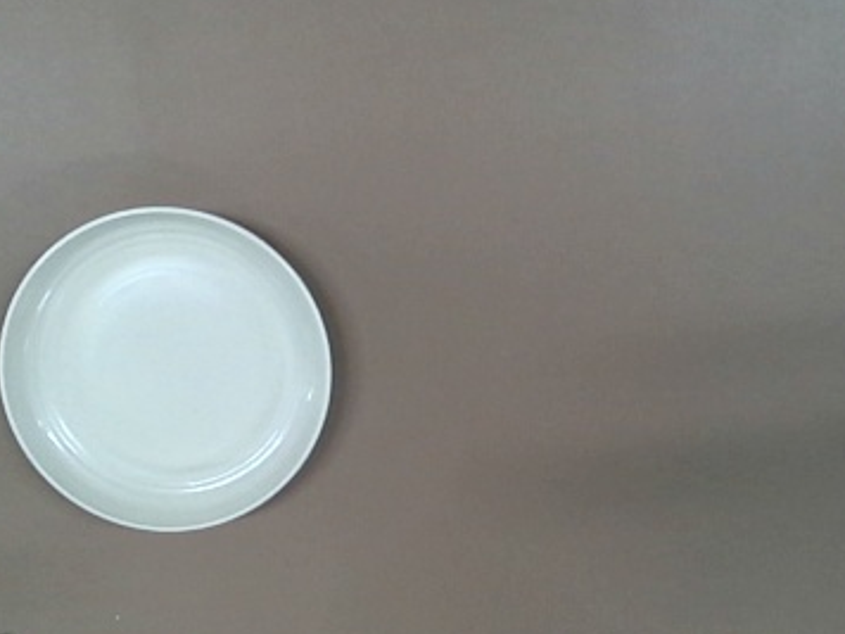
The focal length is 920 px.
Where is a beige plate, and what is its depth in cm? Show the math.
Pixel: (164, 366)
Edge pixels: (166, 207), (166, 530)
Size in the image = 530 - 207 = 323 px
Real size ≈ 20.0 cm
Distance = focal length * real size / size in the image = 920 * 20.0 / 323 = 57.0 cm
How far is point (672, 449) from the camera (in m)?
0.582
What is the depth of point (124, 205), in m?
0.558
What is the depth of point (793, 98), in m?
0.546
